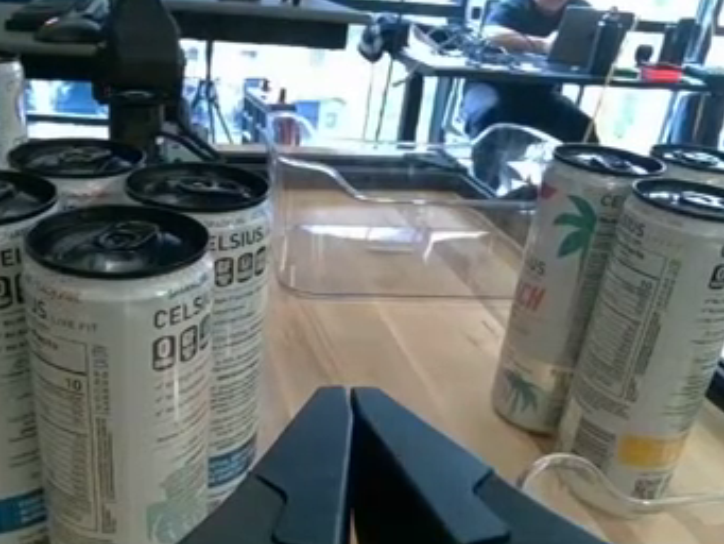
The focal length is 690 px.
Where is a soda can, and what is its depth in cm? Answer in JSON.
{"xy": [691, 224], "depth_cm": 27.7}
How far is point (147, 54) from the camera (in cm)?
65.7
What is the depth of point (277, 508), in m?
0.07
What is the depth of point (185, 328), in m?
0.20
